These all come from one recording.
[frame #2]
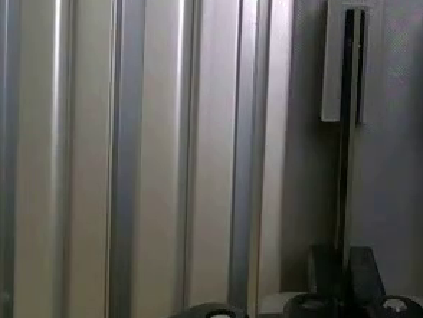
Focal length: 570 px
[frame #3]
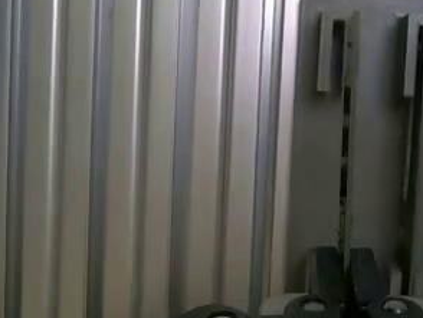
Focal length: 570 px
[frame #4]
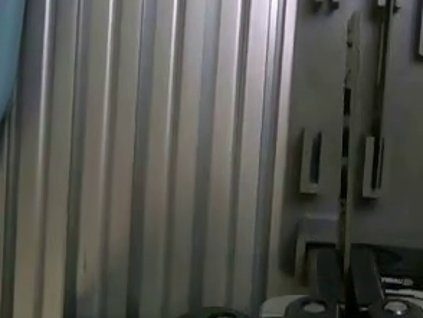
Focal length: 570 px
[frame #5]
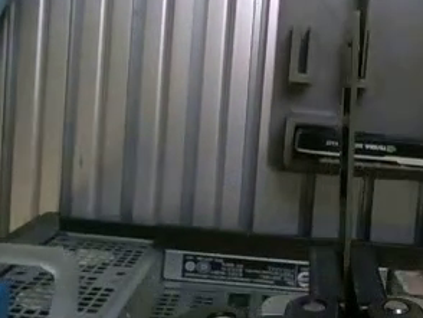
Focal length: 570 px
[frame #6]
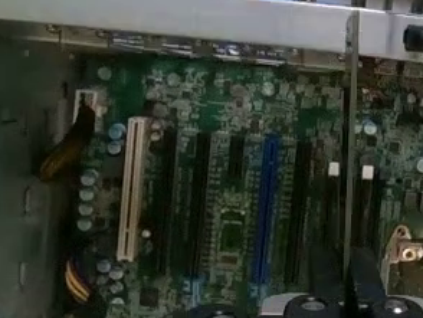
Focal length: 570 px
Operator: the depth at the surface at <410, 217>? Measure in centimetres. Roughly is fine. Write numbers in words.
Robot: Thirty-five centimetres.
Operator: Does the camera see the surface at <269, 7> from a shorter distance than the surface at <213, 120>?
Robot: Yes.
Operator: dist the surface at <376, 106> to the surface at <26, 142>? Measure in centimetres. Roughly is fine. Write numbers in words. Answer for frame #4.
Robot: Twenty-two centimetres.
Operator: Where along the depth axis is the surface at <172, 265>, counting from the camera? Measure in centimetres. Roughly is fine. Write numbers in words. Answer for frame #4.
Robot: Thirty-seven centimetres.
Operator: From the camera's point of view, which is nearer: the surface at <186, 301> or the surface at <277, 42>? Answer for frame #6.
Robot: The surface at <277, 42>.
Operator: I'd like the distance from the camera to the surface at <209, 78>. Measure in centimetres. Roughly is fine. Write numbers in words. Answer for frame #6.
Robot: Thirty-five centimetres.
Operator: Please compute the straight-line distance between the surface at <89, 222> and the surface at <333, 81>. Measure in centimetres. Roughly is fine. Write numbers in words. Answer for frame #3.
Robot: Thirteen centimetres.
